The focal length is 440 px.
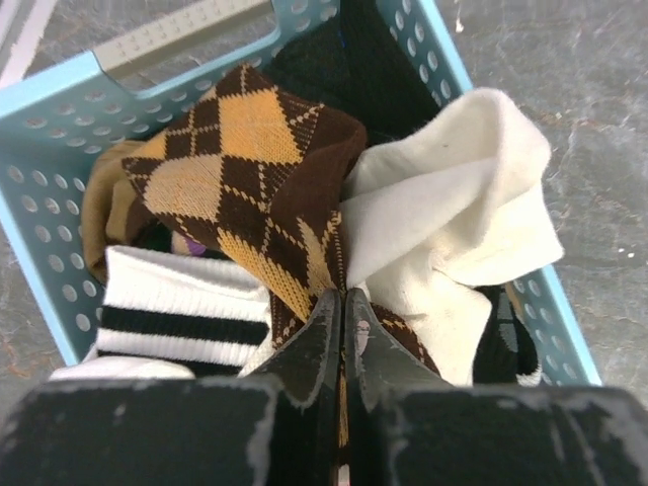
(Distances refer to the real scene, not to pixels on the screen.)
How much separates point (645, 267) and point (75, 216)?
343mm

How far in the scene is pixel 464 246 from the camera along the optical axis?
0.506ft

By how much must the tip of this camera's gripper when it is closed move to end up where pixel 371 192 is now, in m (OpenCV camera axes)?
(0.010, -0.037, 0.008)

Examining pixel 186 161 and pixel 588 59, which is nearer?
pixel 186 161

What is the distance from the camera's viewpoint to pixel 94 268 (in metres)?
0.225

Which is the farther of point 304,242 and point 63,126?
point 63,126

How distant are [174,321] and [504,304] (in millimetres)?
139

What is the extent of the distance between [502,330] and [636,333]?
0.490ft

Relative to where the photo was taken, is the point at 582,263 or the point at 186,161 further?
the point at 582,263

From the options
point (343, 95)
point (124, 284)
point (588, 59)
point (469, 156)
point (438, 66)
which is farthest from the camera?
point (588, 59)

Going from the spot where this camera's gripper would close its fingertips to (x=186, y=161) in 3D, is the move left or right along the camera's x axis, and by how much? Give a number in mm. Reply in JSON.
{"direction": "left", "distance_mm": 63}

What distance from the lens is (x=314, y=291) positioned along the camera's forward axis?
0.485 ft

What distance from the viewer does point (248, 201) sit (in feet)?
0.543

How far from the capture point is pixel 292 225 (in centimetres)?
15.4

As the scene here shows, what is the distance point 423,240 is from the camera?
15.6 cm

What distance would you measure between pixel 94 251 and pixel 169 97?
88mm

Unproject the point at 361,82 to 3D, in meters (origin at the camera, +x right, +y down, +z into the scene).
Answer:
(0.018, -0.076, 0.207)

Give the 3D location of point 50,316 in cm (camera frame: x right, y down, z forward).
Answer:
(-11.6, 3.1, 19.2)

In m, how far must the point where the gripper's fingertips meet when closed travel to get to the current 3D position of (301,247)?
0.023

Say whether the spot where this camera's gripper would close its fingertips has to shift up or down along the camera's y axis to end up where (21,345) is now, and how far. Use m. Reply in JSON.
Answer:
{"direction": "down", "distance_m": 0.044}

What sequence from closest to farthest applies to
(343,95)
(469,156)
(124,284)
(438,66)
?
(469,156), (124,284), (438,66), (343,95)

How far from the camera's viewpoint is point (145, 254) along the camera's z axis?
17.4cm

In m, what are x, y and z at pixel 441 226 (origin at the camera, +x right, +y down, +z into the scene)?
(0.042, -0.006, 0.153)

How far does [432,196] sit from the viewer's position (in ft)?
0.461

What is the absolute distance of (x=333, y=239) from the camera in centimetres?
14.5

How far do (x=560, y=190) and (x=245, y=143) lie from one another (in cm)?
20.7
